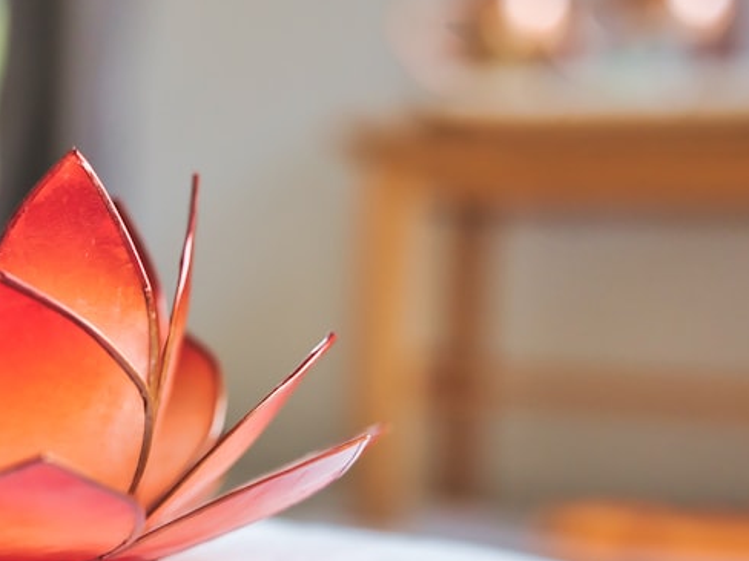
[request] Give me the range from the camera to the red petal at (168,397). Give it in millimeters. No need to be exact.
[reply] 377 millimeters
